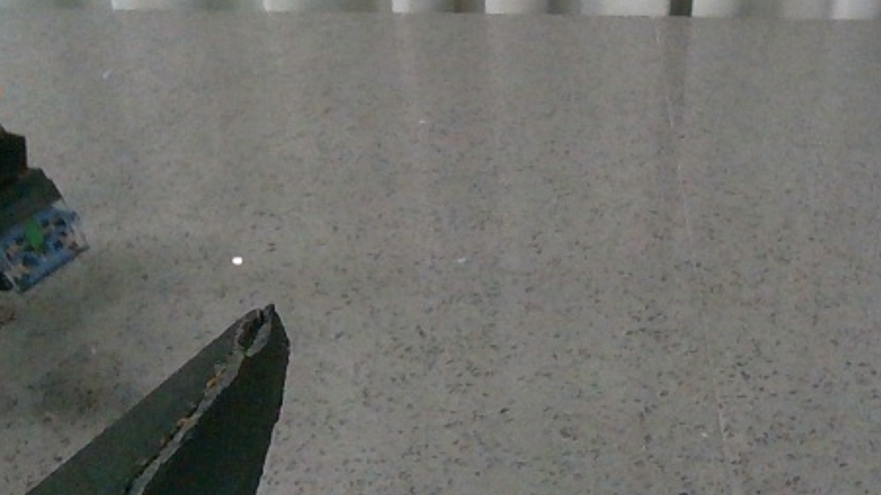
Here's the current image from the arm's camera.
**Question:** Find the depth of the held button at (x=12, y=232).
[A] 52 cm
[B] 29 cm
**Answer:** B

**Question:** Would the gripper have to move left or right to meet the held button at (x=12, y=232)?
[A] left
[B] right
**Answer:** A

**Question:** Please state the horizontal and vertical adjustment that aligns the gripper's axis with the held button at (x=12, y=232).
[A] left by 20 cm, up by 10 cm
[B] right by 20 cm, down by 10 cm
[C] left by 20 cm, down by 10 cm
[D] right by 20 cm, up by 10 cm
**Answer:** C

